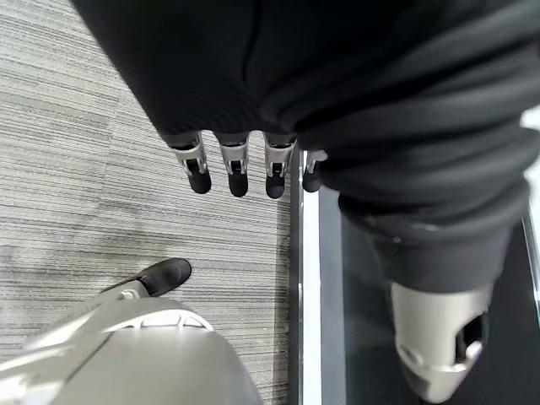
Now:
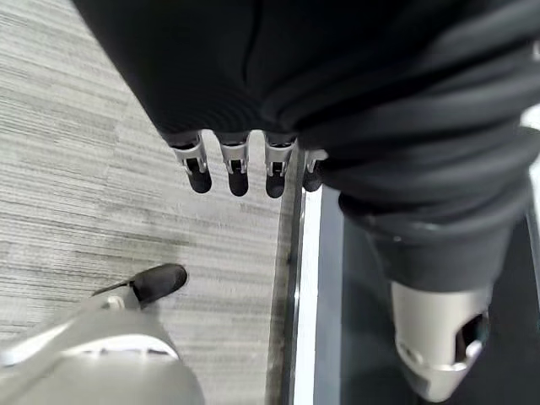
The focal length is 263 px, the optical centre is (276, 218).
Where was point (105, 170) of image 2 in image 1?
[102, 168]
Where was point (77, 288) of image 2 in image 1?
[84, 287]
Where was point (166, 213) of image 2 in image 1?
[167, 208]
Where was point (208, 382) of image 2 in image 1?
hidden
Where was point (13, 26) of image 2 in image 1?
out of view
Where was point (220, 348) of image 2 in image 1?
[228, 336]
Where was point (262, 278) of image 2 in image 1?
[265, 268]
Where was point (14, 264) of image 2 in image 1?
[19, 267]
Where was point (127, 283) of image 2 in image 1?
[135, 279]
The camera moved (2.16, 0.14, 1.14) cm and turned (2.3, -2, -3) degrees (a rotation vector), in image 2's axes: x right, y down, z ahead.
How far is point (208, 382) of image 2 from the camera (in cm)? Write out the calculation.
Same point in image 1: hidden, so can't triangulate
Depth: about 58.6 cm
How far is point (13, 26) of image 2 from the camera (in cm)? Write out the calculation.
Same point in image 1: out of view, so can't triangulate
Depth: about 51.4 cm
